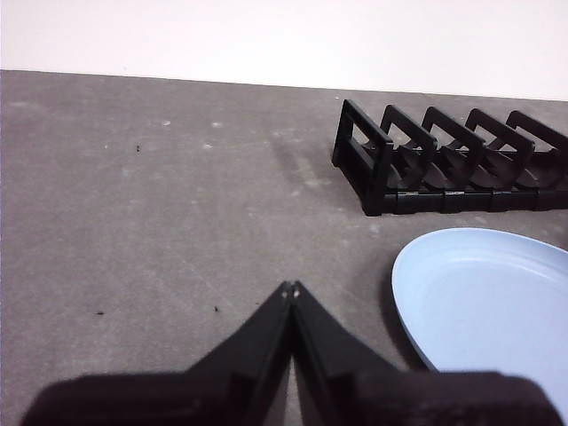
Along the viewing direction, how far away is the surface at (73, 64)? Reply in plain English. The z-distance from the camera to the surface at (73, 64) is 25.2 inches.
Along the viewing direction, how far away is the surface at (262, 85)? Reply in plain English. The z-distance from the camera to the surface at (262, 85) is 27.7 inches.
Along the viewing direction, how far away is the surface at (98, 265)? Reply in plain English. The z-distance from the camera to the surface at (98, 265) is 11.5 inches.
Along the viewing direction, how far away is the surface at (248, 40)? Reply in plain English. The z-distance from the camera to the surface at (248, 40) is 26.4 inches.
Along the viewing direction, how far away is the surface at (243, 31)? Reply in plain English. The z-distance from the camera to the surface at (243, 31) is 26.1 inches.
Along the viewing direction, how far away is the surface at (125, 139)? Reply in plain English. The z-distance from the camera to the surface at (125, 139) is 18.4 inches.
